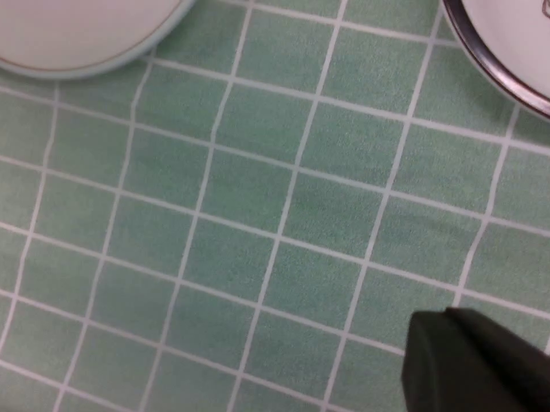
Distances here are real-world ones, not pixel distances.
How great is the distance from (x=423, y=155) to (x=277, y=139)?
0.246 feet

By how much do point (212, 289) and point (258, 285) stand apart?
2.6cm

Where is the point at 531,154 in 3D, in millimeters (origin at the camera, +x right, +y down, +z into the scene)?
(125, -25, 260)

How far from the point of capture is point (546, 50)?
0.26m

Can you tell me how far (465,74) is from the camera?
0.26 m

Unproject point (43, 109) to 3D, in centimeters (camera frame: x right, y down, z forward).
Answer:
(-13.4, -5.6, 29.9)

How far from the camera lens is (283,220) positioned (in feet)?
0.91

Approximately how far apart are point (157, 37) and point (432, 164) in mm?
155

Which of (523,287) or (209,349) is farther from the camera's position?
(209,349)

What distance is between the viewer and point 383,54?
0.27m

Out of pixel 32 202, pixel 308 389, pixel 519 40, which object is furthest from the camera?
pixel 32 202

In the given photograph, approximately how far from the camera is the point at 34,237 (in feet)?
0.99

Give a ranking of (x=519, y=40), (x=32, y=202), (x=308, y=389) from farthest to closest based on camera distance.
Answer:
(x=32, y=202) → (x=308, y=389) → (x=519, y=40)

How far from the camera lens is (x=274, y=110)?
0.912ft

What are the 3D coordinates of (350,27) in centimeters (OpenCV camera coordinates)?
(3.9, -9.2, 27.3)

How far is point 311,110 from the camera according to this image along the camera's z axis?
0.903ft

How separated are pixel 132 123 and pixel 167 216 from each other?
0.183ft

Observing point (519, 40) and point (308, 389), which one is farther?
point (308, 389)

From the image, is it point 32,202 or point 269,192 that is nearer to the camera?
point 269,192

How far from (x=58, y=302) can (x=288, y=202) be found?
0.484 ft

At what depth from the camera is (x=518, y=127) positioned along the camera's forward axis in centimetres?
26.1

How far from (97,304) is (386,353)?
16.3cm

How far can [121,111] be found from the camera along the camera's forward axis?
0.955ft
